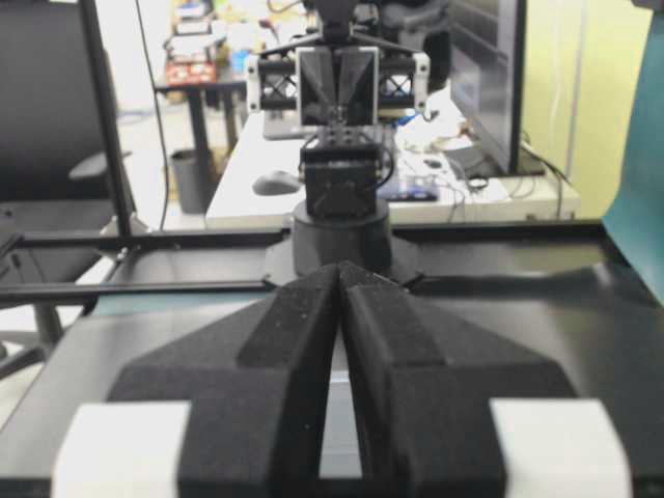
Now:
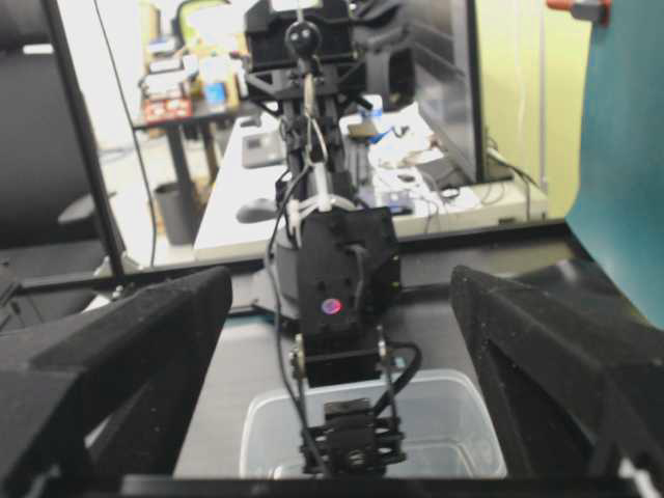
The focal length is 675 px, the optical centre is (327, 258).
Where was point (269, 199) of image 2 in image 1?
[288, 172]
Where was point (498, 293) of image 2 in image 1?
on the gripper
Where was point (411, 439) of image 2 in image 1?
hidden
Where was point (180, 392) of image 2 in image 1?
on the gripper
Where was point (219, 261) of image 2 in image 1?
[231, 232]
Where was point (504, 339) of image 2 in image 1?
on the gripper
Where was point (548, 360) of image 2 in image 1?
on the gripper
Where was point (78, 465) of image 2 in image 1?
on the gripper
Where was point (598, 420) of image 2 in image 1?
on the gripper
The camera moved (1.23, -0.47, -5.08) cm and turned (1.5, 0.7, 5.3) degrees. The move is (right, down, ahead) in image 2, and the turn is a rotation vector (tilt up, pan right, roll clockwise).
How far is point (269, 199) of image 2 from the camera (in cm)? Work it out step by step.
In image 1: (288, 172)
Lens distortion: small
Corrected for the turn = (288, 172) rotated by (-1.5, -0.7, -5.3) degrees = (273, 194)
Shift in y = 194 − 199 = -5 px, too small to triangulate
Depth by eye ≈ 132.4 cm
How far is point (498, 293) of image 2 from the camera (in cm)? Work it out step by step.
In image 1: it moves with the camera, so can't triangulate
Depth by eye ≈ 12.7 cm
